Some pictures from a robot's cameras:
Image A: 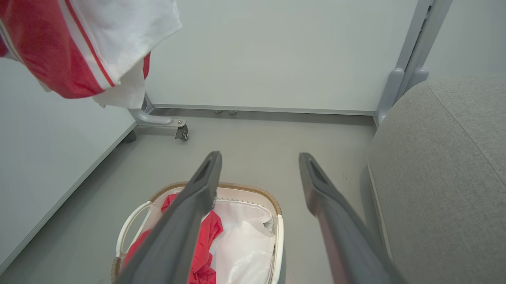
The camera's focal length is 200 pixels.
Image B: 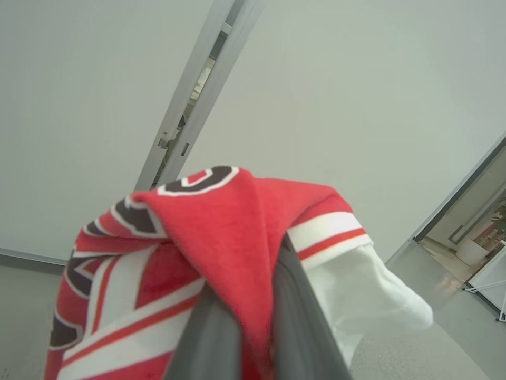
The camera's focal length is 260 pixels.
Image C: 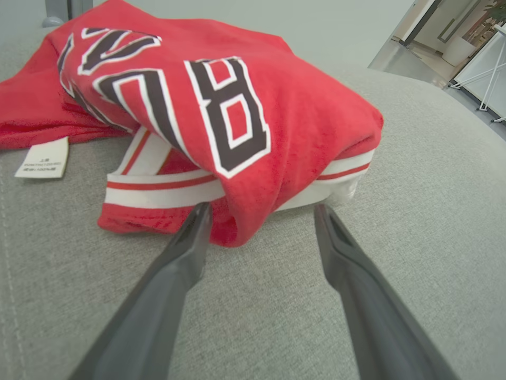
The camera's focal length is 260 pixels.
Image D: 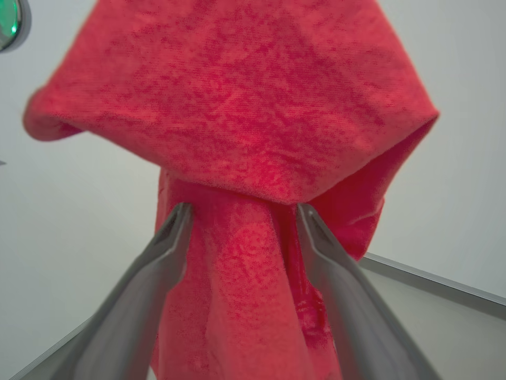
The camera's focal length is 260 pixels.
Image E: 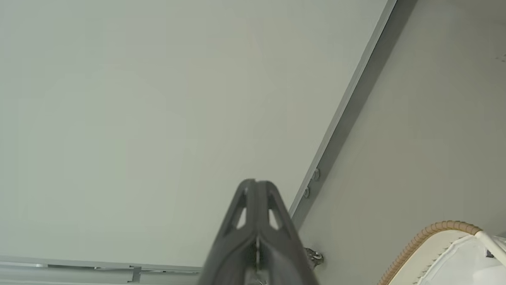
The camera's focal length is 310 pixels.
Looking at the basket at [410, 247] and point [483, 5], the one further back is the basket at [410, 247].
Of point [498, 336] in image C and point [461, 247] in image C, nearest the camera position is point [498, 336] in image C.
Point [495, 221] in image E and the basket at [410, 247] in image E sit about 17.4 cm from each other.
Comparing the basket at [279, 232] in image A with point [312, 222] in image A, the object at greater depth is point [312, 222] in image A.
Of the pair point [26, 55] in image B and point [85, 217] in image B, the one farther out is point [85, 217] in image B.
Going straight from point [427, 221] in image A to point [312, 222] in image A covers 29.9 cm.
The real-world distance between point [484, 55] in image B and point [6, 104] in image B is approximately 111.3 cm.
